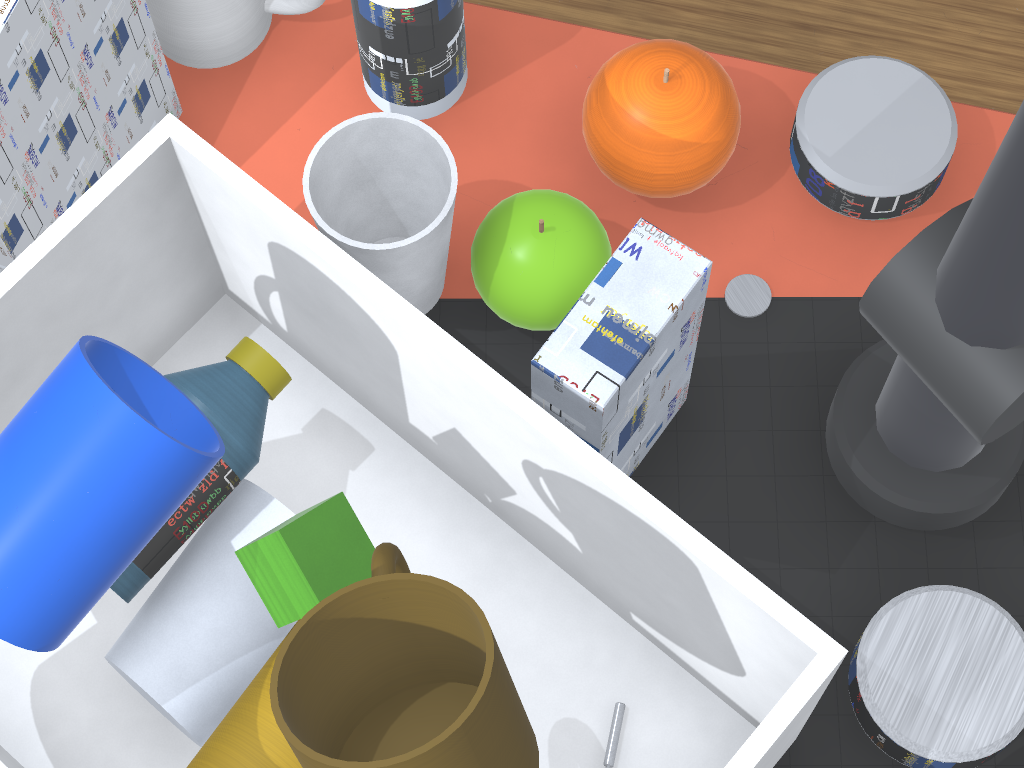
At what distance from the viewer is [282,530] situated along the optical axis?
0.824 m

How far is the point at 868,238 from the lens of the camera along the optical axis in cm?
103.2

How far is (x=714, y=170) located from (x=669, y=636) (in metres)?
0.248

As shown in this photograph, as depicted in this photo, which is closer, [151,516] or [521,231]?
[151,516]

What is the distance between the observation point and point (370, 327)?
872 millimetres

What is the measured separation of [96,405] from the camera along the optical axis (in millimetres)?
773

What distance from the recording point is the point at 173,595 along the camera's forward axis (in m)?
0.882

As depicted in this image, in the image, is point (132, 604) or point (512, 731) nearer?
point (512, 731)

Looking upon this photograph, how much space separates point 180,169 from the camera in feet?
2.931

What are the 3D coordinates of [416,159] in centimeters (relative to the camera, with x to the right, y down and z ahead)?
(-4.7, -11.1, 96.0)

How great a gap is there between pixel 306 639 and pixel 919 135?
1.479 feet

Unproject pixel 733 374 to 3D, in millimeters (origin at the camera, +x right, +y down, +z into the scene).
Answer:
(115, -5, 1003)

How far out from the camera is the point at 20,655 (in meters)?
0.948

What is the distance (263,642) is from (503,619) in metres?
0.131

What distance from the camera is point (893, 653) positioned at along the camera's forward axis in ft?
2.988

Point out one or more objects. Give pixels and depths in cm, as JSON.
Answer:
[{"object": "cup", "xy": [386, 200], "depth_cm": 99.9}, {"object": "coin", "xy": [748, 295], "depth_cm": 101.7}]

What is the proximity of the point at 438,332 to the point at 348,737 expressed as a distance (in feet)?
0.572

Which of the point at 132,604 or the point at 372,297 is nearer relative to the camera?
the point at 372,297
